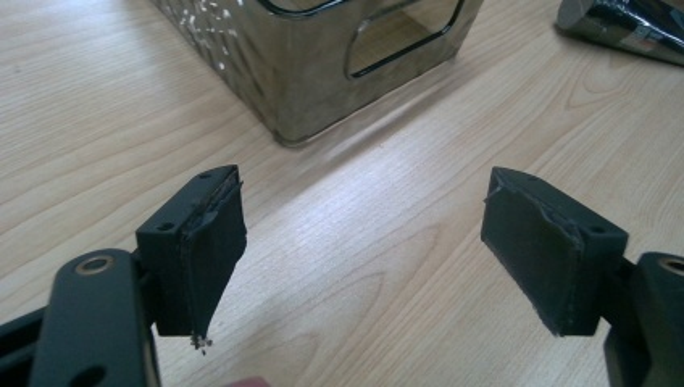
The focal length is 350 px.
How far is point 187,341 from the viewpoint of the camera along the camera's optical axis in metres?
0.134

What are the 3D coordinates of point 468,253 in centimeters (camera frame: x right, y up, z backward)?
(6.1, -2.9, -16.9)

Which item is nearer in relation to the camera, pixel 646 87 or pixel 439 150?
pixel 439 150

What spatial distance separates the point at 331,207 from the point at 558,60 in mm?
217

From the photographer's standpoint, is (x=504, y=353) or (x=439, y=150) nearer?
(x=504, y=353)

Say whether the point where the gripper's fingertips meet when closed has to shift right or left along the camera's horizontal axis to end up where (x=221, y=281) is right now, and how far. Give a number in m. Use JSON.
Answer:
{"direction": "left", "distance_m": 0.036}

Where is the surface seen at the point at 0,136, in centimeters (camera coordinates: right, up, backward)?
(-16.5, 2.8, -16.8)

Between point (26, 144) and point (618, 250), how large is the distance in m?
0.233

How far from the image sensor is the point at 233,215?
0.322ft

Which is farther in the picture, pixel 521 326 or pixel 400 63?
pixel 400 63

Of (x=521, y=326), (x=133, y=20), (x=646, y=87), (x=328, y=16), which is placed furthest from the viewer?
(x=646, y=87)

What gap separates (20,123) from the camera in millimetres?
172

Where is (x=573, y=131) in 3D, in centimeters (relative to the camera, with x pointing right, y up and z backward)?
(14.8, 4.0, -22.3)

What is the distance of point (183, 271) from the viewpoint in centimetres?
7.2

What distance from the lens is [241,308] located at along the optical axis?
14.3 centimetres

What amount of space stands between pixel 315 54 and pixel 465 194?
0.346 feet

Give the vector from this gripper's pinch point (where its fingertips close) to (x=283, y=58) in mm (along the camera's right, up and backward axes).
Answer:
(-28, 49, -30)

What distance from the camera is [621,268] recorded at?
74 mm

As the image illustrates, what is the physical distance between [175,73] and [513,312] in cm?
21.8

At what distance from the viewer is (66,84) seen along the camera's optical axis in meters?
0.188

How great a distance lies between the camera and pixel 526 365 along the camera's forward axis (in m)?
0.147

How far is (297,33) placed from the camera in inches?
5.01

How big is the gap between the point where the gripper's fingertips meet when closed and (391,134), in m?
0.100

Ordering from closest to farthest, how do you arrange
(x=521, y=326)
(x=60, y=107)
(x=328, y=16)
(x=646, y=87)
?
(x=328, y=16)
(x=521, y=326)
(x=60, y=107)
(x=646, y=87)

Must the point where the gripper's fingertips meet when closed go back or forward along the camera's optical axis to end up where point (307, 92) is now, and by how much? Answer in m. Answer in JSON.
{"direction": "forward", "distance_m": 0.051}

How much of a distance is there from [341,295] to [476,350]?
62mm
